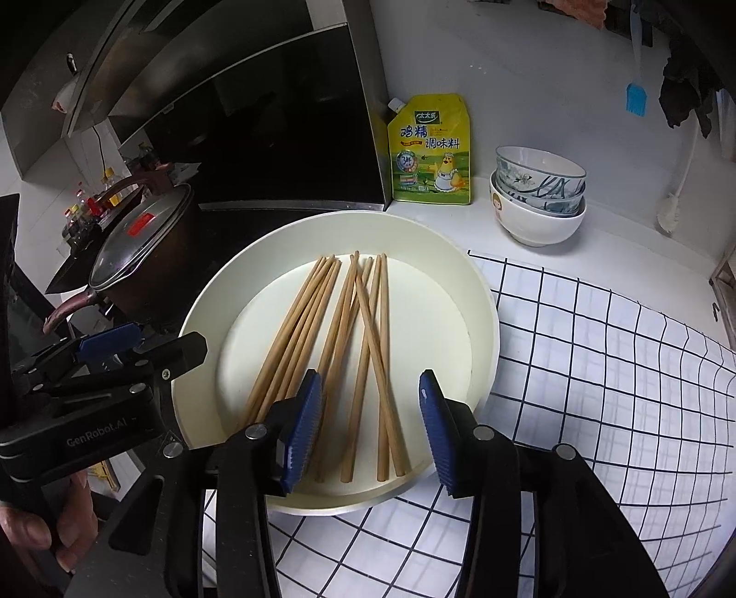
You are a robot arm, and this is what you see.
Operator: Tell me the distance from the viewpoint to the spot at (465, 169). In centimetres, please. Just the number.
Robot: 36.8
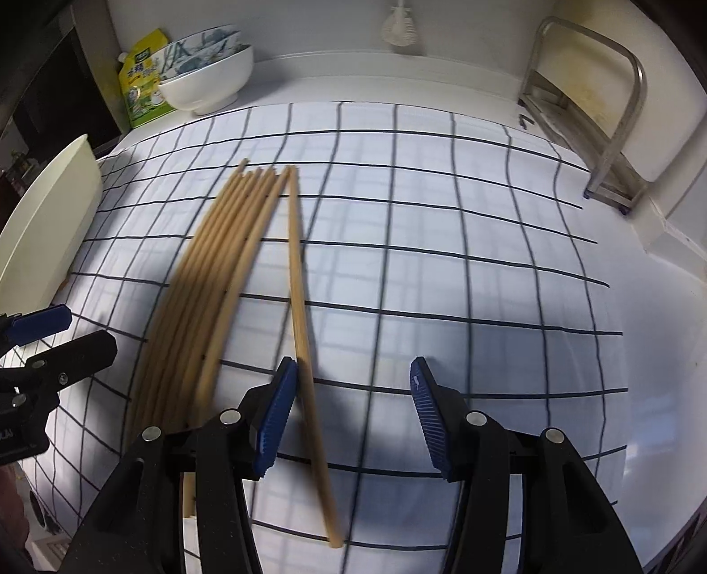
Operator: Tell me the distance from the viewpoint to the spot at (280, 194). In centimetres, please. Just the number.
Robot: 18.2
